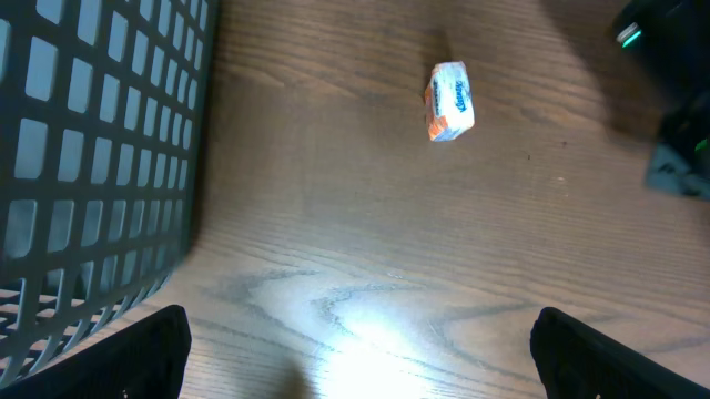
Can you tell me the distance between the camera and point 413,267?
36.4 cm

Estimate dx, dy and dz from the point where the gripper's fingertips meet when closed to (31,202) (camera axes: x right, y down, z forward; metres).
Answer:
(-0.147, -0.033, 0.066)

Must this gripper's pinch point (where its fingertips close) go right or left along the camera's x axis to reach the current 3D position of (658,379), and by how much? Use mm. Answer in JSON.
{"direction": "right", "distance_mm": 51}

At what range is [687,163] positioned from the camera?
0.834 ft

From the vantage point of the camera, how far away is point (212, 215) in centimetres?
37.3

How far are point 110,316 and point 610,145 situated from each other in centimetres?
45.5

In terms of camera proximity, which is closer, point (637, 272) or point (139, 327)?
point (139, 327)

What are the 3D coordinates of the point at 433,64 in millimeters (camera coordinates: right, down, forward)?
(77, -138, 367)

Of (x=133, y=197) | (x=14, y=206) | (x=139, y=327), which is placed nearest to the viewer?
(x=139, y=327)

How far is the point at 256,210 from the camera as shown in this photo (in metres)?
0.371

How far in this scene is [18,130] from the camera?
150 millimetres

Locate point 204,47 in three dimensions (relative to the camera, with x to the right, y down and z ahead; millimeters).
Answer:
(-146, -146, 341)

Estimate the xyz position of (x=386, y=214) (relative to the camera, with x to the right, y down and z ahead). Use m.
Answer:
(0.029, 0.014, 0.366)

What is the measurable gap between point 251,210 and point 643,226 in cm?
39.5

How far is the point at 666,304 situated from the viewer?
1.157 feet

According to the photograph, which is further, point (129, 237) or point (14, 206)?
point (129, 237)

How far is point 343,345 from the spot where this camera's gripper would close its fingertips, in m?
0.293

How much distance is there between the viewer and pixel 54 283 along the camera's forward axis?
0.599 feet

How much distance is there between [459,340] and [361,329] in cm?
10.0

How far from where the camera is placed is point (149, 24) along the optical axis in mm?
235

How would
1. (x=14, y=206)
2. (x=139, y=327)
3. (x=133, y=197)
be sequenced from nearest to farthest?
(x=139, y=327) → (x=14, y=206) → (x=133, y=197)

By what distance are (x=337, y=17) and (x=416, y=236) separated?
0.788ft

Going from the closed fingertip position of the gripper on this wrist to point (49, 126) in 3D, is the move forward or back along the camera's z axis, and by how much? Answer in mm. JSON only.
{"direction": "forward", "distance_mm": 70}

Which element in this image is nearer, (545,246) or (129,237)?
(129,237)

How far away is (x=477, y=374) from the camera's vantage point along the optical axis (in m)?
0.359

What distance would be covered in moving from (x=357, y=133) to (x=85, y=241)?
0.802 ft

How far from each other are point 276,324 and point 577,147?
353 mm
